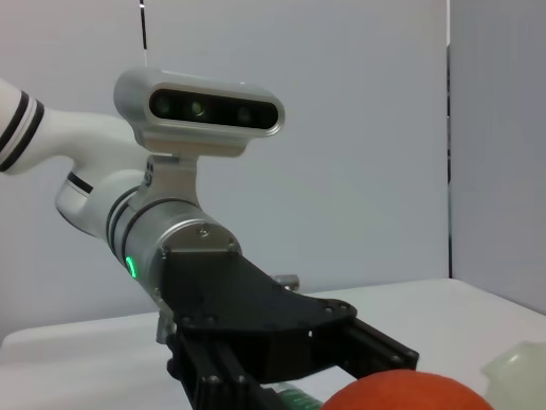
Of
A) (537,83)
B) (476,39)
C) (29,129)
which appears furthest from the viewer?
(476,39)

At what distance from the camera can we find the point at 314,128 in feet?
2.811

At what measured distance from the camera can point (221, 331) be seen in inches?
10.37

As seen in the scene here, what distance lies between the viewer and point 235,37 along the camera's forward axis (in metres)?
0.820

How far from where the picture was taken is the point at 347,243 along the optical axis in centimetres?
89.0

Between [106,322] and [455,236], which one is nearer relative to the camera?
[106,322]

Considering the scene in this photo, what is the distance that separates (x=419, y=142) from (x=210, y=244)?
1.932 ft

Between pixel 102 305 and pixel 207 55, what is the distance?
13.67 inches

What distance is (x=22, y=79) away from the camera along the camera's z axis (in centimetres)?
77.2

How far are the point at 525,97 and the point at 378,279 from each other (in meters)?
0.314

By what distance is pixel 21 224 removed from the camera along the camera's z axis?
78.3 centimetres

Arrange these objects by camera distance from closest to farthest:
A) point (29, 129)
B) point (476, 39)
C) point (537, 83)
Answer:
point (29, 129) < point (537, 83) < point (476, 39)

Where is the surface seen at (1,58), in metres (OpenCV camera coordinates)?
(-0.320, -0.172, 0.763)

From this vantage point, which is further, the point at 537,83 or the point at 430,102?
the point at 430,102

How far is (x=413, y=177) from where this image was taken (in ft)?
2.936

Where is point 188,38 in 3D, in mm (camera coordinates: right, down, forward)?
(-106, -209, 808)

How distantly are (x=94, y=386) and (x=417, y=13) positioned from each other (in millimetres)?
616

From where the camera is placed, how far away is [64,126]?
49.0 cm

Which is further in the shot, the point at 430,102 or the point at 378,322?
the point at 430,102

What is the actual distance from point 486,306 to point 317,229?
0.236 meters

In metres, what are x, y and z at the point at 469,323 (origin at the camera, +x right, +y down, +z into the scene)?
(0.222, 0.134, 0.730)

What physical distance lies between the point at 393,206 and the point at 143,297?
0.362 meters

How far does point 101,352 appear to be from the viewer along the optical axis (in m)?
0.695
